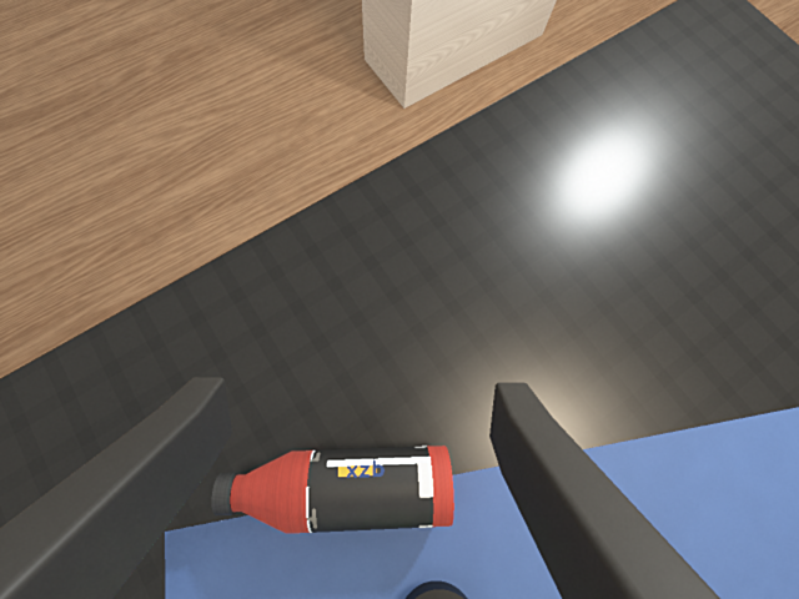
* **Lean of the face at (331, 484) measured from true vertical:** 77 deg
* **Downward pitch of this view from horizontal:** 73 deg
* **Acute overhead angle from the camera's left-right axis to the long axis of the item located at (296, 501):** 2 deg
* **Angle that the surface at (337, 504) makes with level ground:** 14 deg
